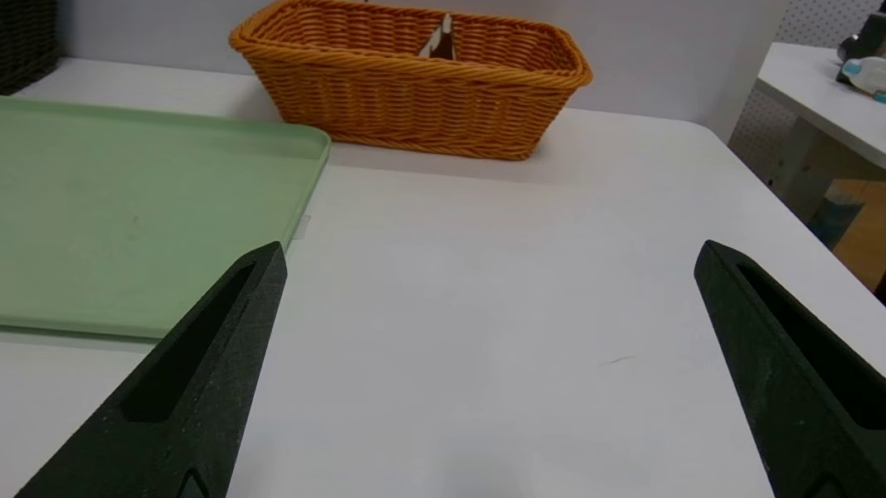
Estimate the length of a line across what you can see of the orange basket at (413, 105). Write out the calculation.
Actual span ≈ 25.9 cm
Opposite edges: (246, 60), (571, 96)
Span in pixels = sqrt((571 - 246)^2 + (96 - 60)^2) = 327 px
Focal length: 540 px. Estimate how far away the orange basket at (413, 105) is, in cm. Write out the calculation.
Depth = focal length * actual span / span in pixels = 540 * 25.9 / 327 = 42.8 cm
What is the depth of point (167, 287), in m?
0.30
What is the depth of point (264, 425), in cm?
23.9
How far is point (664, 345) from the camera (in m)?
0.31
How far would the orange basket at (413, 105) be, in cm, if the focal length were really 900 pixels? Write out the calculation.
Depth = focal length * actual span / span in pixels = 900 * 25.9 / 327 = 71.3 cm
